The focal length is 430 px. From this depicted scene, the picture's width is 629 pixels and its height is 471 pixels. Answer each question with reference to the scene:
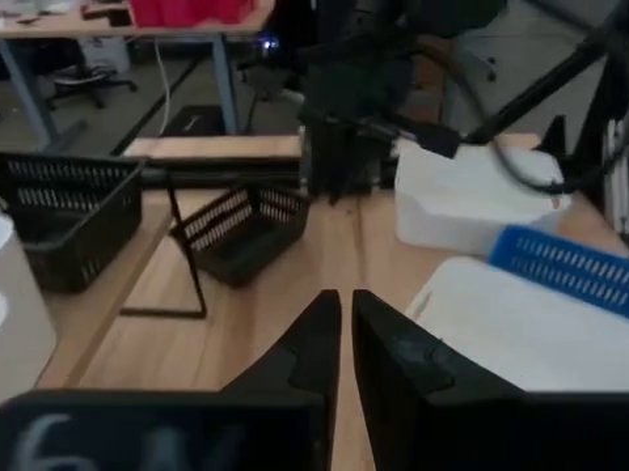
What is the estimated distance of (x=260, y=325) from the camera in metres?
0.45

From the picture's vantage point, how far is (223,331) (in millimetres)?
444

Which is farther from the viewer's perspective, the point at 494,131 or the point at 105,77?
the point at 105,77

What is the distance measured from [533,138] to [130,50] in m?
4.21

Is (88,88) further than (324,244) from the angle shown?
Yes

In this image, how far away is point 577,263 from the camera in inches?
18.14

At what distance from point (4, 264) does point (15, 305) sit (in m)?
0.02

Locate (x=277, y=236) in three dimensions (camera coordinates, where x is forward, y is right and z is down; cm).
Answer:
(51.7, -4.5, 0.1)

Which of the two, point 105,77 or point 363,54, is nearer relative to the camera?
point 363,54

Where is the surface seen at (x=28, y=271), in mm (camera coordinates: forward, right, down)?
(226, -154, 19)

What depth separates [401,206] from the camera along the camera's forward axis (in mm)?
528

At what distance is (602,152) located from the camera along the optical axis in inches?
23.22

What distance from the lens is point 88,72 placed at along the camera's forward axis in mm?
3649

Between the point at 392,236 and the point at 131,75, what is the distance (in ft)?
12.93

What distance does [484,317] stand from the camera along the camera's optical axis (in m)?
0.42

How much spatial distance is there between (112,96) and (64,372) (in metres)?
3.71

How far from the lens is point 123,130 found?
2.93m

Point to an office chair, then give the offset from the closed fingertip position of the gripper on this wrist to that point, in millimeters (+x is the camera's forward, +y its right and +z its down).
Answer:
[88,83], offset (3359, -1866, -1275)
